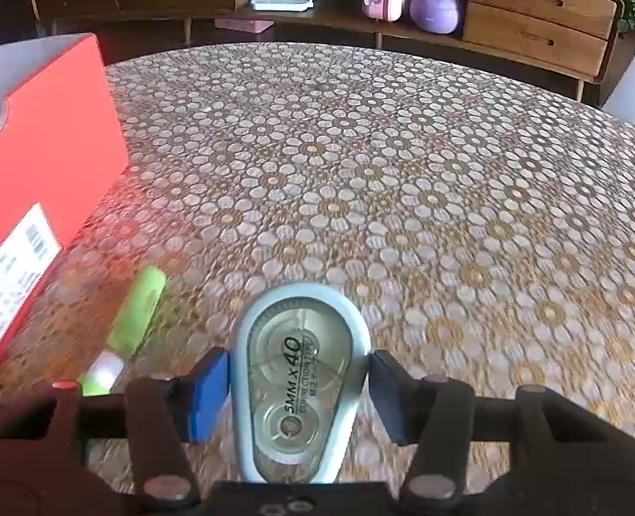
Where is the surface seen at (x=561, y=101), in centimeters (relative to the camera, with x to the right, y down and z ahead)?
(26.1, -16.5, 40.4)

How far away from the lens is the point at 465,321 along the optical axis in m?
0.226

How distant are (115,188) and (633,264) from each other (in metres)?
0.370

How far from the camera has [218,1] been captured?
4.915 ft

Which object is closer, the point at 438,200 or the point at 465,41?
the point at 438,200

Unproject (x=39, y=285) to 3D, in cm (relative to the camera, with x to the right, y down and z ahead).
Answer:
(-16.7, 1.7, 23.3)

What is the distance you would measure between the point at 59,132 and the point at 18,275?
0.283ft

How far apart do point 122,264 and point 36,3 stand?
2300 millimetres

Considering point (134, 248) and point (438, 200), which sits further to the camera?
point (438, 200)

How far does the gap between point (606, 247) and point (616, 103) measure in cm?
147.0

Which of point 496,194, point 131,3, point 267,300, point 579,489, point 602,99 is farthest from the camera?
point 131,3

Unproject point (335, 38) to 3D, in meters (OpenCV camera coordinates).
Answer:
(0.079, -0.907, 1.694)

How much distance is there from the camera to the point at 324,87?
1.296ft

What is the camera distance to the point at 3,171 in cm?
18.7

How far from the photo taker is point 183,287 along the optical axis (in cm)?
23.8

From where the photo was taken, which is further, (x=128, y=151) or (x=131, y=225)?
(x=128, y=151)

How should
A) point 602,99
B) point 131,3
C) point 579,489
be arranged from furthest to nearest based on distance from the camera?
point 131,3 → point 602,99 → point 579,489

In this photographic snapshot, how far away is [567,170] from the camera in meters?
0.319

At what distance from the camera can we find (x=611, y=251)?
260 mm

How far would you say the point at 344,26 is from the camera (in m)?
1.448

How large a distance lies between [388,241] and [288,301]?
0.139m

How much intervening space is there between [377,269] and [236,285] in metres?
0.078

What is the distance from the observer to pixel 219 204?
0.931 feet
